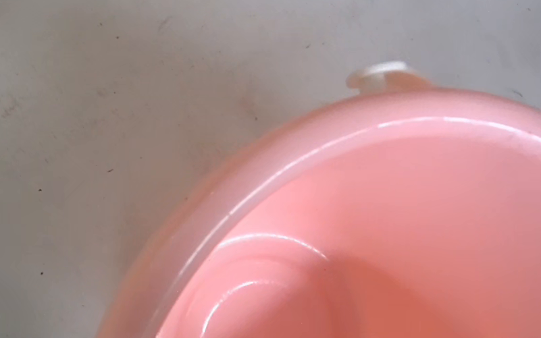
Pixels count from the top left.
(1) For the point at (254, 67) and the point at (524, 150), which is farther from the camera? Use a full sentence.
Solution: Of the point at (254, 67) and the point at (524, 150), the one farther from the camera is the point at (254, 67).
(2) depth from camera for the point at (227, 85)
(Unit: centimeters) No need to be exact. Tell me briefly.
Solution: The scene depth at the point at (227, 85) is 32 centimetres.
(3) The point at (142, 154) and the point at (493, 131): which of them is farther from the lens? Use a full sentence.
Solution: Between the point at (142, 154) and the point at (493, 131), the one lying at greater depth is the point at (142, 154).
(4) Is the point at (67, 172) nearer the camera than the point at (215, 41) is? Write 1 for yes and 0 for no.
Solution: 1
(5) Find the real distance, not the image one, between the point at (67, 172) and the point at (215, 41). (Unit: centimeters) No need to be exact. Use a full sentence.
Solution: The point at (215, 41) lies at a distance from the point at (67, 172) of about 13 centimetres.
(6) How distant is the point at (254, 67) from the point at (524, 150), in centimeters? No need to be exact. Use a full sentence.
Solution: The distance separating the point at (524, 150) and the point at (254, 67) is roughly 21 centimetres.
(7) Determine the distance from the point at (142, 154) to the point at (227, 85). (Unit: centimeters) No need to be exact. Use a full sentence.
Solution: A string stretched from the point at (142, 154) to the point at (227, 85) would measure 7 centimetres.
